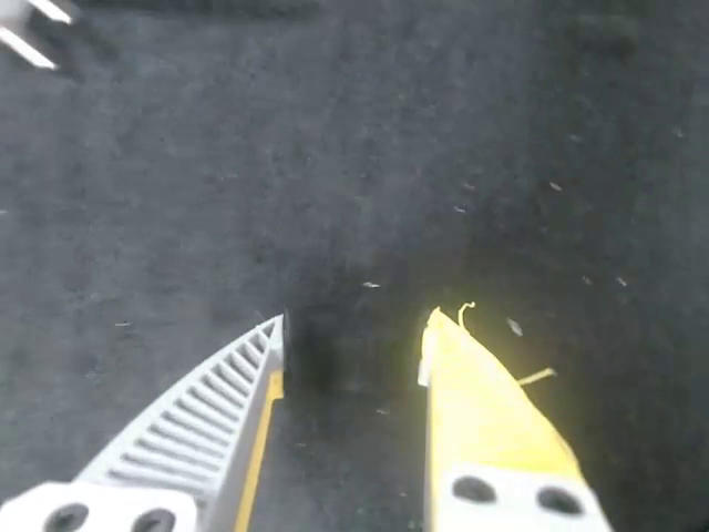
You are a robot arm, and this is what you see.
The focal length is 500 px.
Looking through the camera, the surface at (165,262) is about 13cm away.
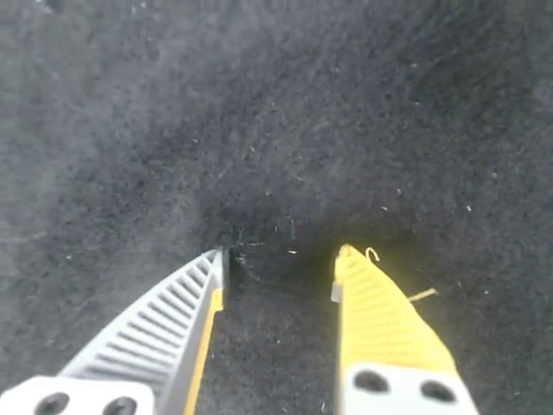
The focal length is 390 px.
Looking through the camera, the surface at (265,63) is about 12cm away.
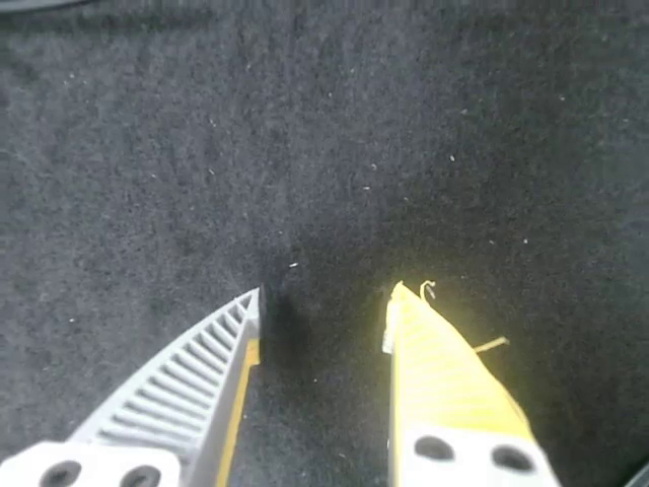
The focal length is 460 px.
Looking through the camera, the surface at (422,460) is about 7cm away.
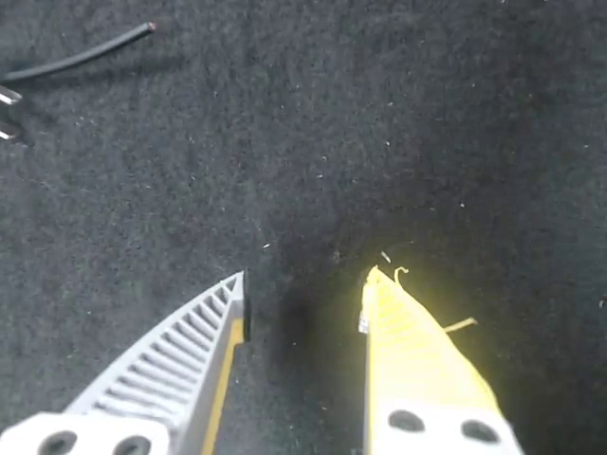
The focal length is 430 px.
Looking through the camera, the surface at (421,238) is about 14cm away.
